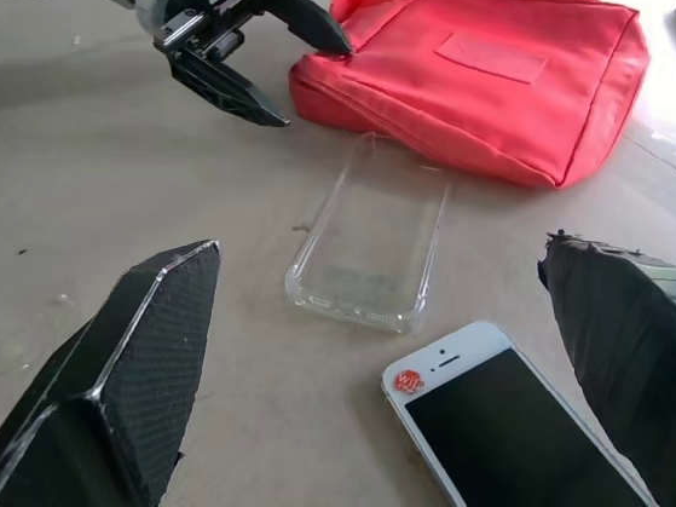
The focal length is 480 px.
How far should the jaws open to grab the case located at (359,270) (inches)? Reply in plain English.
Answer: 2.5 inches wide.
